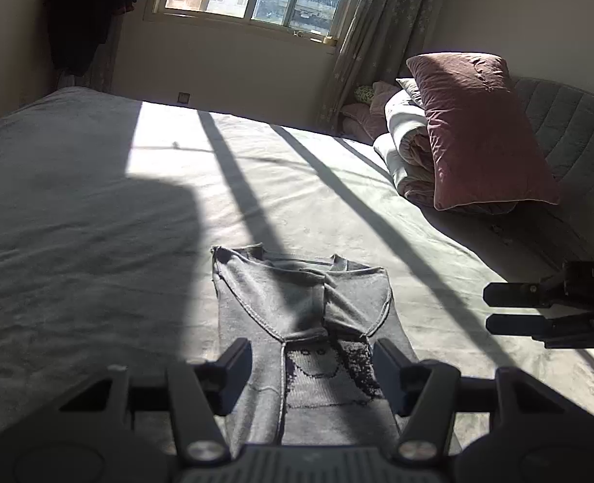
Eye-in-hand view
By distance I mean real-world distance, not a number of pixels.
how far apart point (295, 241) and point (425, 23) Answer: Roughly 8.0ft in a straight line.
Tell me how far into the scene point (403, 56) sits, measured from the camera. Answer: Point (403, 56) sits about 7.8ft away.
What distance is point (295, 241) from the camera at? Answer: Its depth is about 2.5ft.
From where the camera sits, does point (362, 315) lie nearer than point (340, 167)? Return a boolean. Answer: True
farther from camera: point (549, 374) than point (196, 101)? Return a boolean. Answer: False
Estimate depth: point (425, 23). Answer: Approximately 7.4ft.
